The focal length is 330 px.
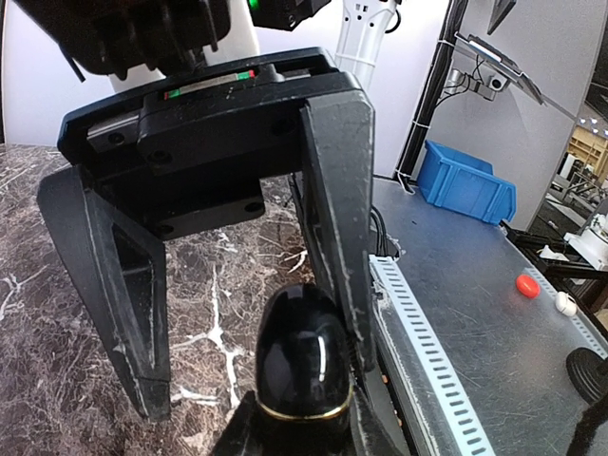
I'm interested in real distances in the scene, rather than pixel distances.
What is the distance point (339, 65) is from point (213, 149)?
0.361m

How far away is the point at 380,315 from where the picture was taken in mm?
341

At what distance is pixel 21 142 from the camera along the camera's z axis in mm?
581

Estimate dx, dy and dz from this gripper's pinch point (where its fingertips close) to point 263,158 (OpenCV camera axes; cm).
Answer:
(-1.5, -8.2, 3.5)

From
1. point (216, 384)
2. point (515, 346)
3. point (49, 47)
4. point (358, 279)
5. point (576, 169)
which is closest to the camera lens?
point (358, 279)

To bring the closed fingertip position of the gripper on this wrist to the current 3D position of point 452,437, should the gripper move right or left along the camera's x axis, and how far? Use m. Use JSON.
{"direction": "right", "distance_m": 0.134}

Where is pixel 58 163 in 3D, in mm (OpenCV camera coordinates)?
(-430, -119, 473)

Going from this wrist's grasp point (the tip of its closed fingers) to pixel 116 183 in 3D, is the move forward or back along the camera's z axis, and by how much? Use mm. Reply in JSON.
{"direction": "forward", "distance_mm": 20}

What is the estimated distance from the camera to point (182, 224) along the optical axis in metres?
0.133

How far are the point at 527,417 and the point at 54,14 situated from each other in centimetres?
42.4

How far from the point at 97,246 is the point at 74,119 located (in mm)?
48

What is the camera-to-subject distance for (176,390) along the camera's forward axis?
0.220 m

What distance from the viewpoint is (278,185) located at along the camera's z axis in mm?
587

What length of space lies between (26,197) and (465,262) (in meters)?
0.707

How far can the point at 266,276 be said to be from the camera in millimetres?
365

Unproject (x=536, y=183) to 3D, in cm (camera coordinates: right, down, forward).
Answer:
(98.7, -18.8, 108.3)

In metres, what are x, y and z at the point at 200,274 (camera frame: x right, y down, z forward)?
(-0.104, 0.048, 0.342)

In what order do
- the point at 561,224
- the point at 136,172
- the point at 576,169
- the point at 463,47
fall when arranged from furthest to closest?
the point at 576,169 > the point at 561,224 > the point at 463,47 > the point at 136,172

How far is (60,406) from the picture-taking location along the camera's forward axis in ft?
0.568

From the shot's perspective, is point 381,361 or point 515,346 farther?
point 515,346

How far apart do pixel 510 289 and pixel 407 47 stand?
0.529 metres

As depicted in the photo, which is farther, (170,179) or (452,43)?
(452,43)

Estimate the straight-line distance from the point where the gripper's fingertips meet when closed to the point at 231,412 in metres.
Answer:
0.160

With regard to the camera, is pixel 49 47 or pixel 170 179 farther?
pixel 49 47

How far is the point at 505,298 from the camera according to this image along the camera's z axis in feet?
1.398

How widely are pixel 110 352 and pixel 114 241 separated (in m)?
0.040

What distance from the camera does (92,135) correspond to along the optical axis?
0.302ft
